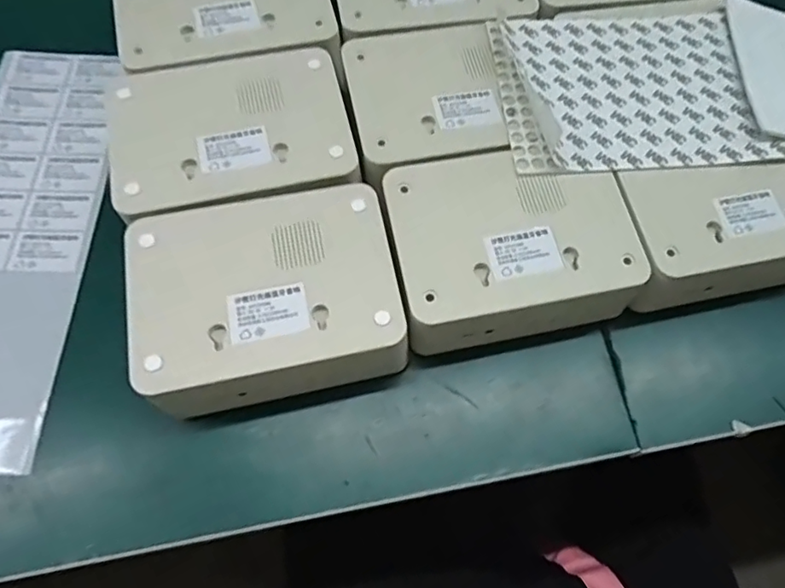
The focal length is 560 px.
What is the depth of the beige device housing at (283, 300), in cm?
32.4
